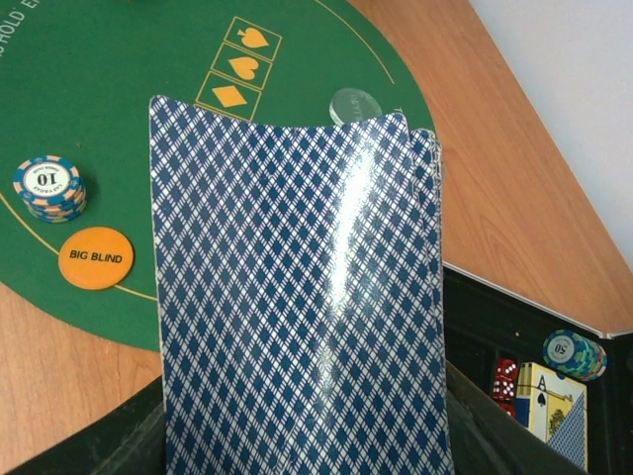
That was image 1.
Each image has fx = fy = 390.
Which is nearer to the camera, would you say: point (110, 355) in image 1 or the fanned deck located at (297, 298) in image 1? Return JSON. {"result": "fanned deck located at (297, 298) in image 1"}
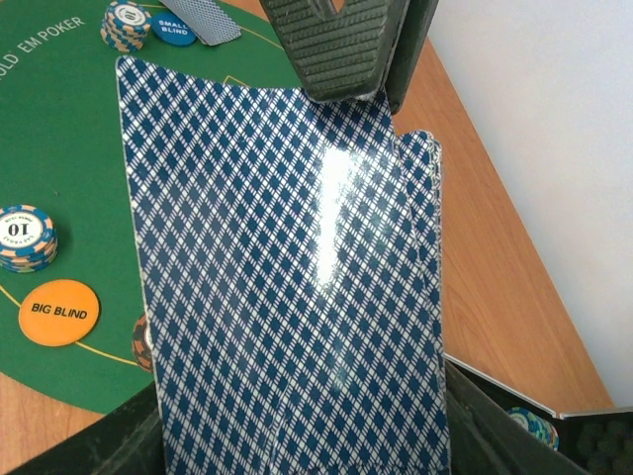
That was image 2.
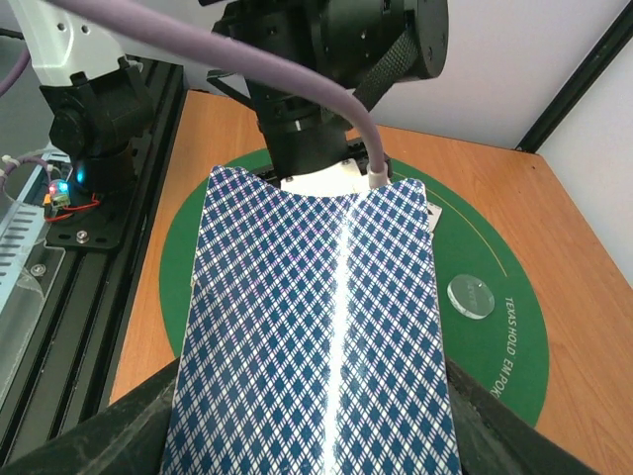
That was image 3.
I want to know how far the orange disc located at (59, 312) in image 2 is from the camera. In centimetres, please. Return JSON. {"result_cm": 27.8}
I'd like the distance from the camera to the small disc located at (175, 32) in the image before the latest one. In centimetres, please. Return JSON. {"result_cm": 43.5}
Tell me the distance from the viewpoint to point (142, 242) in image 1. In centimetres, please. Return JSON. {"result_cm": 30.4}
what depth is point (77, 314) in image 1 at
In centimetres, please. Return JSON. {"result_cm": 27.1}
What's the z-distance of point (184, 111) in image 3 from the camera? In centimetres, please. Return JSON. {"result_cm": 59.6}
